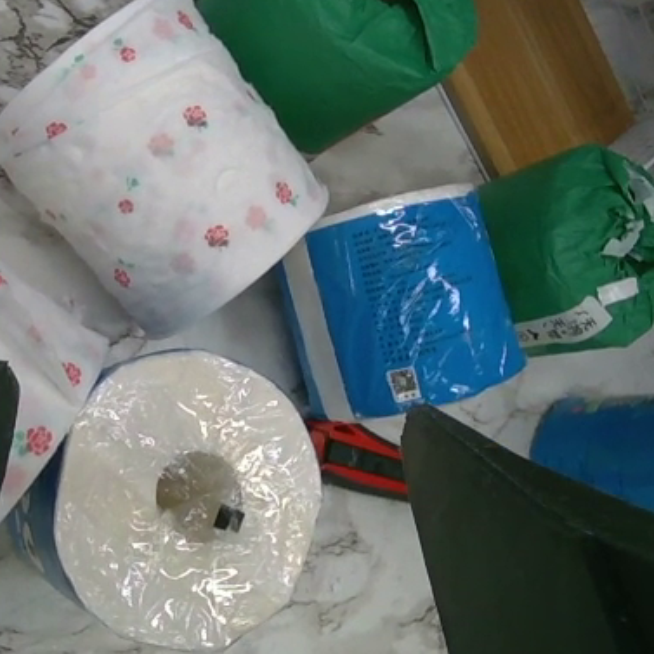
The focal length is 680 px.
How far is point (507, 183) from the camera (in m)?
0.392
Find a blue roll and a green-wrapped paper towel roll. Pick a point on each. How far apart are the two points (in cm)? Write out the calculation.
Blue roll: at (399, 320), depth ≈ 31.6 cm
Green-wrapped paper towel roll: at (588, 248), depth ≈ 34.5 cm
Difference in the image plane ≈ 11.1 cm
Depth difference = 34.5 − 31.6 = 2.9 cm
Total distance = √(difference in the image plane² + depth difference²) = √(11.1² + 2.9²) = 11.5 cm
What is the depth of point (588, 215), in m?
0.345
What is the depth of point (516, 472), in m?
0.100
